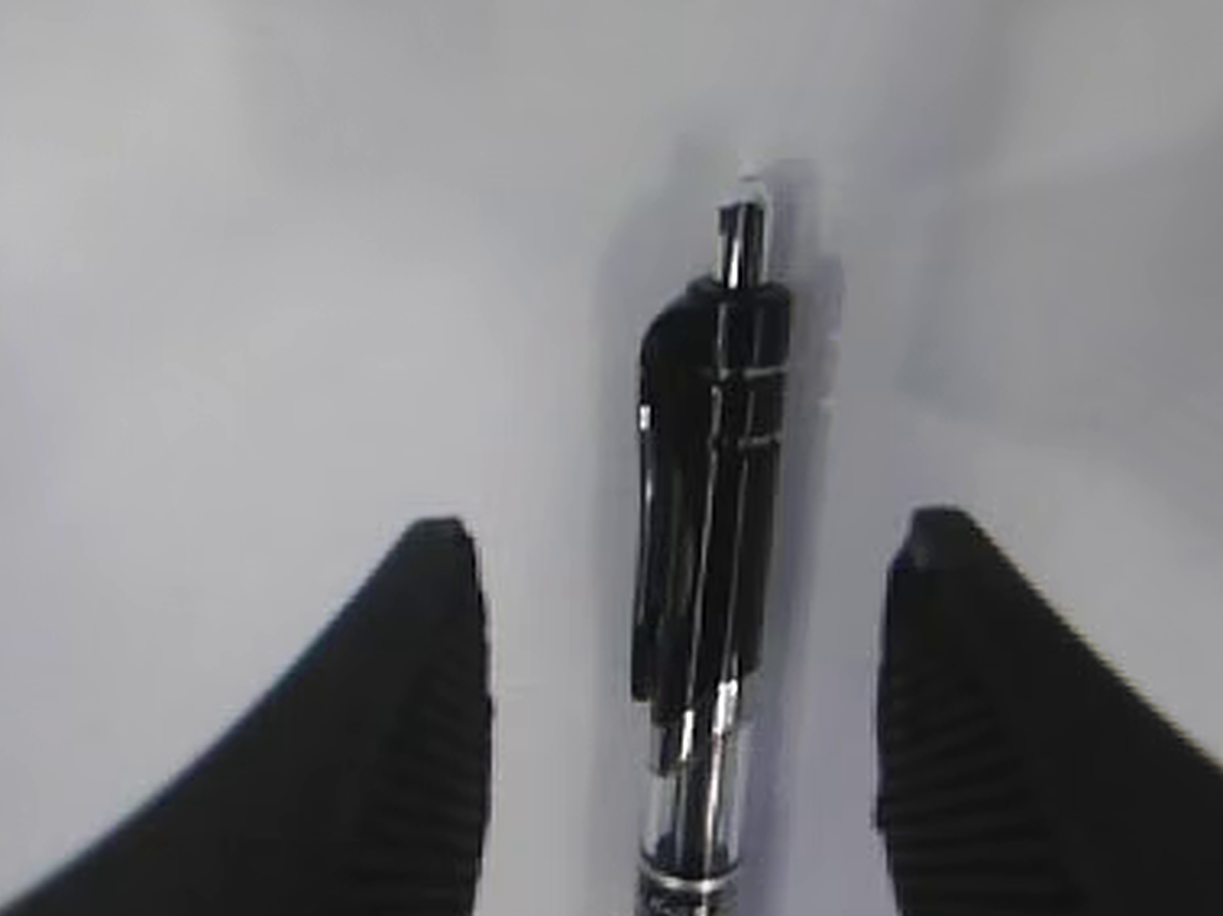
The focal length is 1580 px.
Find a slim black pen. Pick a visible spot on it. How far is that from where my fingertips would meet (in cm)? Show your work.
Where the fingertips would meet: pixel (676, 559), depth: about 12.1 cm
Slim black pen: pixel (713, 645), depth: about 17.3 cm
Forward = object depth - fingertip depth = 17.3 - 12.1 = 5.2 cm
Right of the fingertips: about 0.4 cm
Down from the fingertips: about 2.0 cm
Distance = sqrt(forward^2 + right^2 + down^2) = sqrt(5.2^2 + 0.4^2 + 2.0^2) = 5.6 cm
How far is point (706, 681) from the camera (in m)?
0.174
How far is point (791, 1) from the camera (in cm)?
17.1
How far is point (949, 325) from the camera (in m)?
0.175
